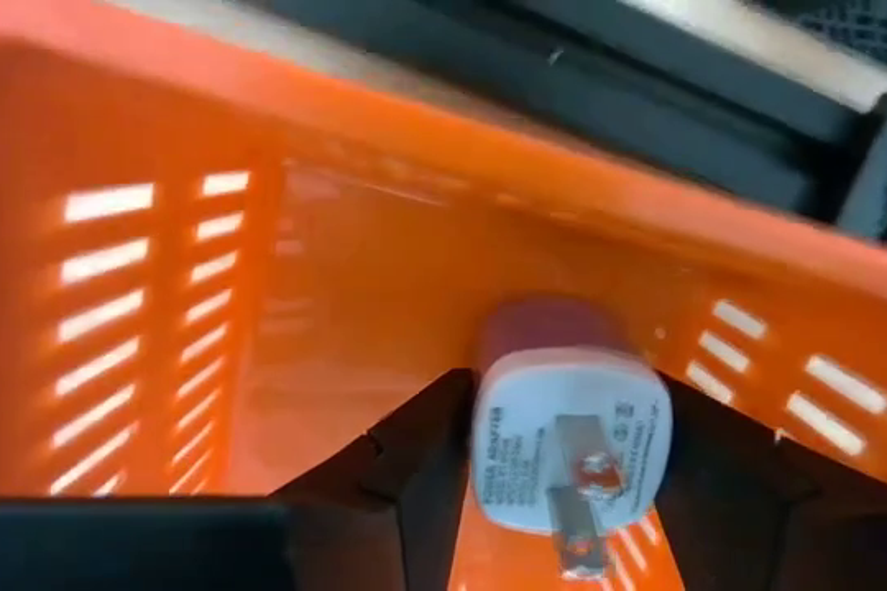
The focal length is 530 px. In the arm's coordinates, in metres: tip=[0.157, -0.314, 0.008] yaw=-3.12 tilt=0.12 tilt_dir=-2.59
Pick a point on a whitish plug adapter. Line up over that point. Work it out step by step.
Whitish plug adapter: pixel (572, 421)
Where the gripper would land: (551, 388)
Error right in the image ≈ -0.004 m
Error up in the image ≈ 0.010 m (as if seen from straight overhead; perspective puts the point's pixel below the landing spot)
Image right, in the arm's axes = (cos(yaw), sin(yaw)) = (cos(-3.12), sin(-3.12)) = (-1.000, -0.022)
Image up, in the arm's axes = (-sin(yaw), cos(yaw)) = (0.022, -1.000)
Move = error right × image right + error up × image up = -0.004 × (-1.000, -0.022) + 0.010 × (0.022, -1.000) = (0.004, -0.010) m
Target = tip + move = (0.157, -0.314) + (0.004, -0.010) = (0.161, -0.324) m
Length of the move = √(0.004² + (-0.010)²) = 0.011 m
Lined up before the move (within 0.02 m)? 0.011 < 0.02, so yes
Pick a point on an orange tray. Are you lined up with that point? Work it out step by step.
Orange tray: pixel (258, 235)
Where the gripper would land: (551, 388)
Error right in the image ≈ -0.054 m
Error up in the image ≈ 0.032 m
Image right, in the arm's axes = (cos(yaw), sin(yaw)) = (cos(-3.12), sin(-3.12)) = (-1.000, -0.022)
Image up, in the arm's axes = (-sin(yaw), cos(yaw)) = (0.022, -1.000)
Move = error right × image right + error up × image up = -0.054 × (-1.000, -0.022) + 0.032 × (0.022, -1.000) = (0.055, -0.031) m
Target = tip + move = (0.157, -0.314) + (0.055, -0.031) = (0.212, -0.345) m
Length of the move = √(0.055² + (-0.031)²) = 0.063 m
Lined up (within 0.02 m)? 0.063 ≥ 0.02, so no
